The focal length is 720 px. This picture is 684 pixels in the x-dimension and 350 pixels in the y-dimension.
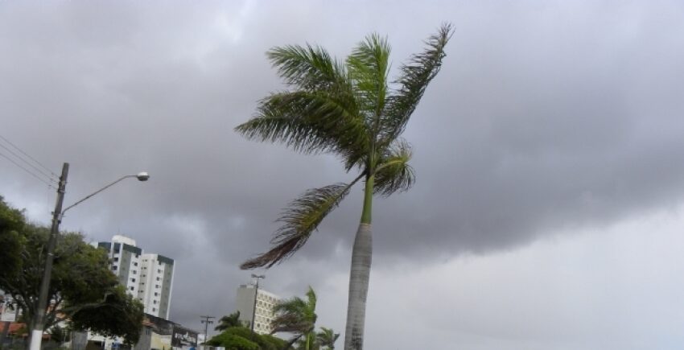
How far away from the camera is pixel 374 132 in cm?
1199

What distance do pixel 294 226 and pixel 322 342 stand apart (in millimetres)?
46656

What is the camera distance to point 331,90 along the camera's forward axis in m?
11.6

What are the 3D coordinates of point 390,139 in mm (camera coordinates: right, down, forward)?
(824, -599, 12117)

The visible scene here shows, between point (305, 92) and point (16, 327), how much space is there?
219ft

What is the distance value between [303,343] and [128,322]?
11.5 metres

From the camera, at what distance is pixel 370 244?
1115 cm

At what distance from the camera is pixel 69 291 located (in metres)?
39.1

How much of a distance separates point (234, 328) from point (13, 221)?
23125 mm

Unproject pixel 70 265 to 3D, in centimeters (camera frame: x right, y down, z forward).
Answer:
(-1450, 481, 3822)

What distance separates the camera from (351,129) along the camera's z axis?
459 inches

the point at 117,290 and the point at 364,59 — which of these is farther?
the point at 117,290

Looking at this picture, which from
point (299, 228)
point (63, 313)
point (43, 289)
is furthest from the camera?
point (63, 313)

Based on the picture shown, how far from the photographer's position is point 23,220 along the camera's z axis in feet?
108

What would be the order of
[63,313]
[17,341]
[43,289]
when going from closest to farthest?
1. [43,289]
2. [63,313]
3. [17,341]

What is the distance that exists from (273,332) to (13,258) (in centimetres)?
1256

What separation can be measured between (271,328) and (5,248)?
1323 cm

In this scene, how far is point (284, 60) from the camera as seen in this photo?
11586mm

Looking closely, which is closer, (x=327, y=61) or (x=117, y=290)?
(x=327, y=61)

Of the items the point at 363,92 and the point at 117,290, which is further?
the point at 117,290

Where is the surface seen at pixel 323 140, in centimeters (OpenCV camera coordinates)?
(-30, -58, 1198)

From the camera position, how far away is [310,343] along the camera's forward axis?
123 feet

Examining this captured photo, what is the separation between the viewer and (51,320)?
41469mm
